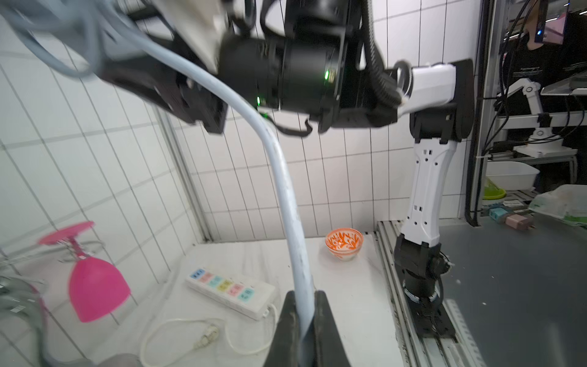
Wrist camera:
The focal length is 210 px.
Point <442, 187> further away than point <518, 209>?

no

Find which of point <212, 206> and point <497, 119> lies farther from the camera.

point <212, 206>

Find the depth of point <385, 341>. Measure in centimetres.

40.6

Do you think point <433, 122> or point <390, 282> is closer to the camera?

point <433, 122>

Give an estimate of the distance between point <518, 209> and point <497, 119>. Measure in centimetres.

31.1

